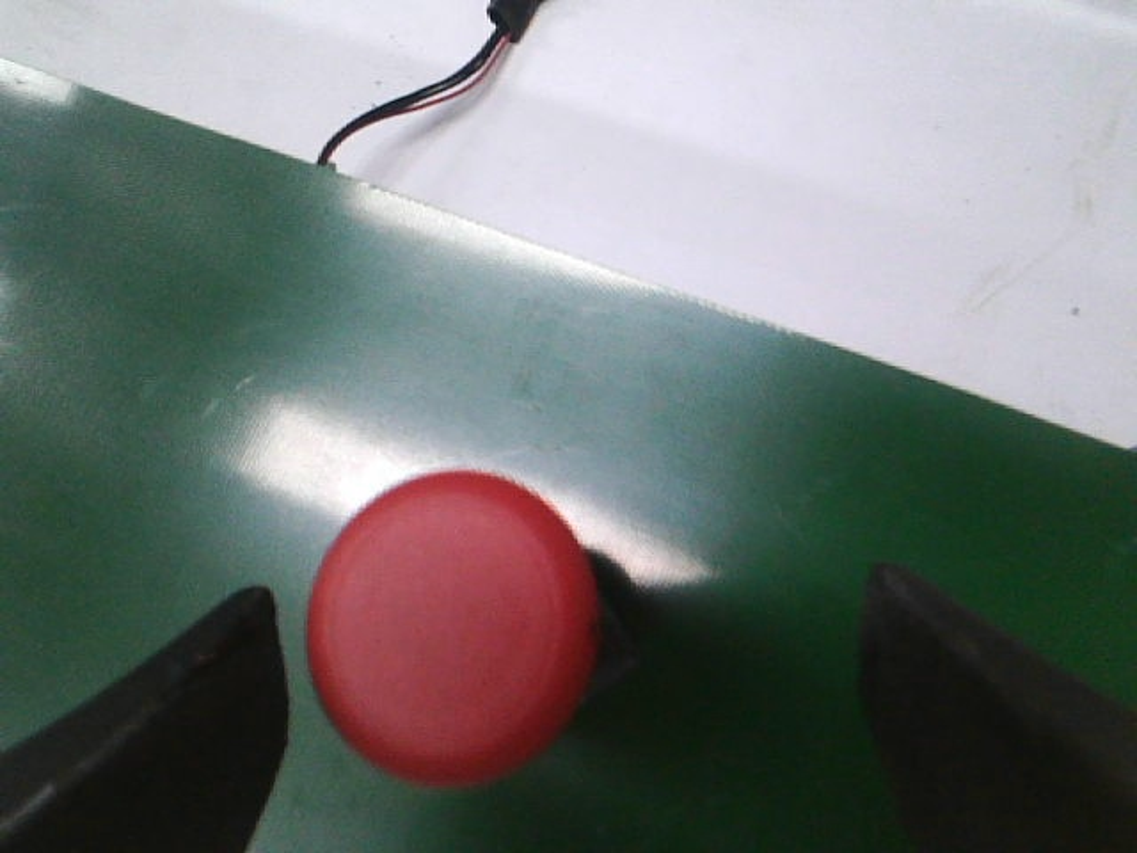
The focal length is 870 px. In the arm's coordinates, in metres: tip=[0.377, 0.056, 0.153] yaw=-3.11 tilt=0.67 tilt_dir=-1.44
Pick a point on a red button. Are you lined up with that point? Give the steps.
Red button: at (455, 613)
Where the gripper would land, going straight down: (585, 646)
Offset right in the picture: about -0.015 m
Offset up in the picture: about 0.003 m
Picture right, in the arm's axes = (cos(yaw), sin(yaw)) = (cos(-3.11), sin(-3.11)) = (-1.000, -0.032)
Picture up, in the arm's axes = (-sin(yaw), cos(yaw)) = (0.032, -1.000)
Move = offset right * picture right + offset up * picture up = -0.015 * (-1.000, -0.032) + 0.003 * (0.032, -1.000) = (0.015, -0.003) m
Goal = tip + move = (0.377, 0.056) + (0.015, -0.003) = (0.392, 0.053) m
Length of the move = sqrt(0.015^2 + (-0.003)^2) = 0.015 m
Lined up (within 0.02 m)? 0.015 < 0.02, so yes
